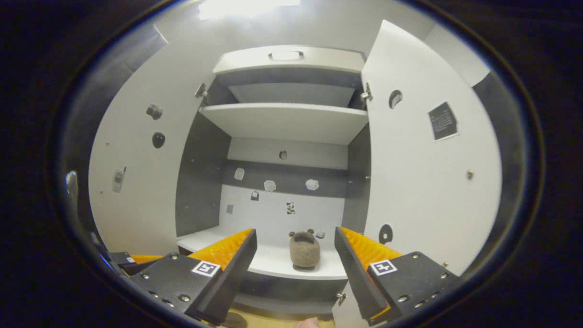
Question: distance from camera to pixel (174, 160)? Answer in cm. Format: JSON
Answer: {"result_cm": 31.0}

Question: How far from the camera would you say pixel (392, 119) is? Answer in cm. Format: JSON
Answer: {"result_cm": 20.9}

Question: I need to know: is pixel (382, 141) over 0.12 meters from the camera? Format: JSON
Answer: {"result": true}

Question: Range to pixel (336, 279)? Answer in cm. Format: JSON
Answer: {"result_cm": 24.8}

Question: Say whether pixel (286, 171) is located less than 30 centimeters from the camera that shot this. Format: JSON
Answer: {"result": false}

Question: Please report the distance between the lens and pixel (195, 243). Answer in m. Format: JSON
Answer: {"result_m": 0.326}

